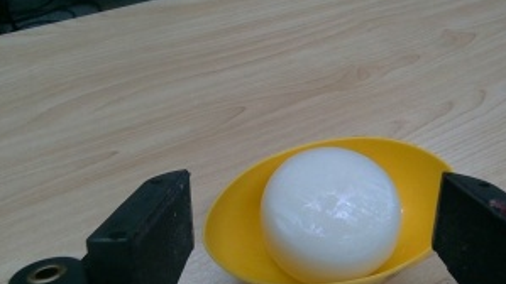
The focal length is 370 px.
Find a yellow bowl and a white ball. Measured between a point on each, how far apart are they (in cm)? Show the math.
Yellow bowl: pixel (234, 237), depth ≈ 18.0 cm
White ball: pixel (330, 208), depth ≈ 16.2 cm
Gap across the image ≈ 4.7 cm
Depth gap = 18.0 - 16.2 = 1.8 cm
Straight-line distance = √(gap across the image² + depth gap²) = √(4.7² + 1.8²) = 5.0 cm
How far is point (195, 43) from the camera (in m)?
0.327
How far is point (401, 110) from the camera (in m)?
0.283
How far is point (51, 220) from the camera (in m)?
0.228
